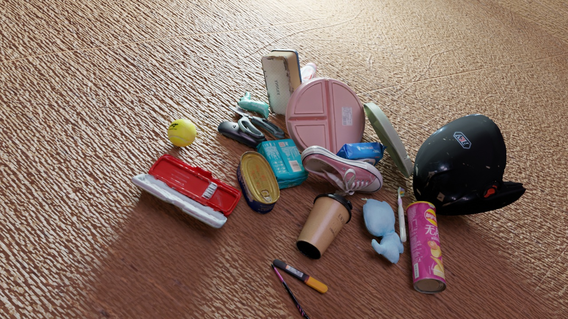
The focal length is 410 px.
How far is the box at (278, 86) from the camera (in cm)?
109.1
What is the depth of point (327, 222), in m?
0.846
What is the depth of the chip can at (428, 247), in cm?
95.3
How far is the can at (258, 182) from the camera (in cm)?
93.3
